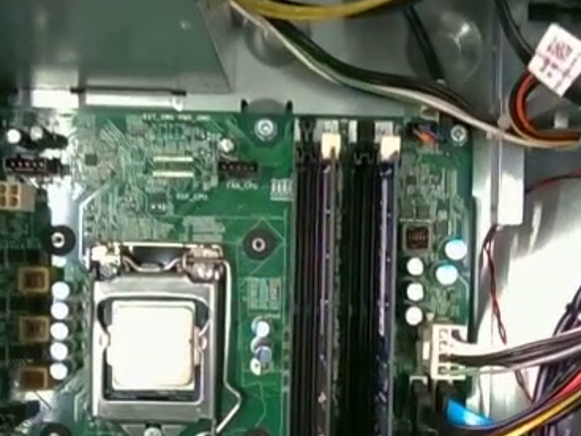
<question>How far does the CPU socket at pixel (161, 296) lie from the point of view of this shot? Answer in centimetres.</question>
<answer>approx. 23.1 centimetres</answer>
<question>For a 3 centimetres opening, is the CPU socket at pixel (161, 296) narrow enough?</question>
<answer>no</answer>
